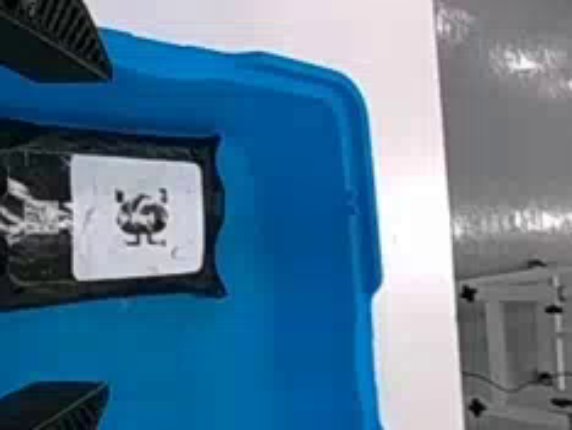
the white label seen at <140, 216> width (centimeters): 6.6
